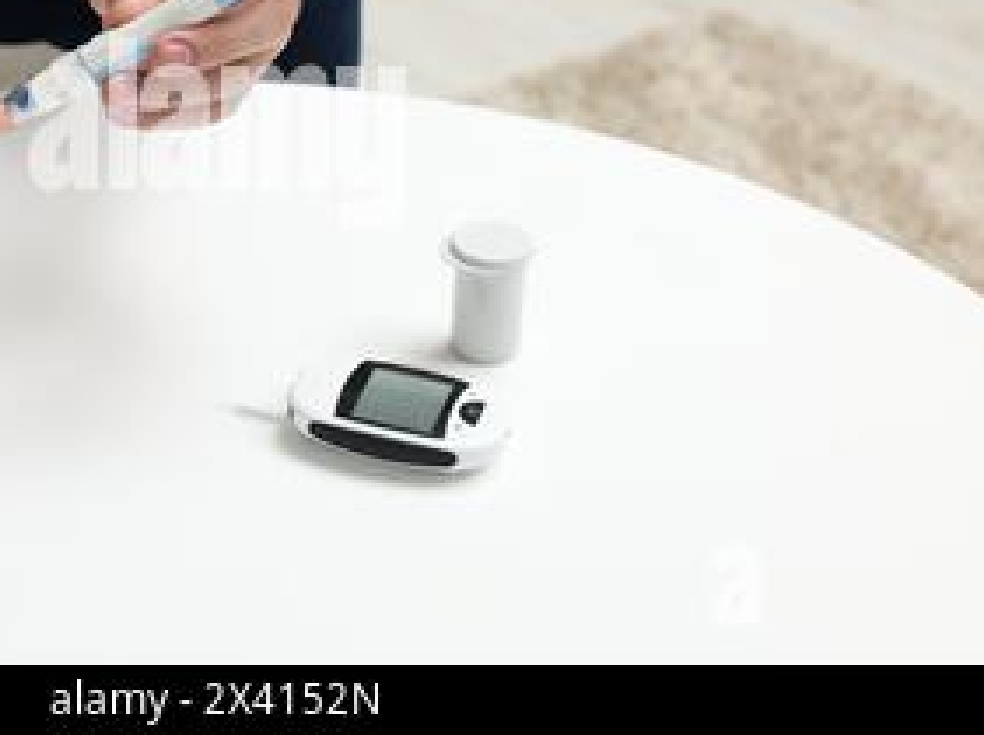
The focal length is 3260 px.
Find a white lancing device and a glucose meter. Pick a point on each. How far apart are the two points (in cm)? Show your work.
White lancing device: at (124, 47), depth ≈ 119.2 cm
Glucose meter: at (400, 414), depth ≈ 116.6 cm
Offset in the image plane ≈ 16.6 cm
Depth offset = 119.2 − 116.6 = 2.6 cm
Straight-line distance = √(offset in the image plane² + depth offset²) = √(16.6² + 2.6²) = 16.8 cm
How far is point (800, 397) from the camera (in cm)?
119.3
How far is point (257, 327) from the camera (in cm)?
123.4
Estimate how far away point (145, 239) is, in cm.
128.3
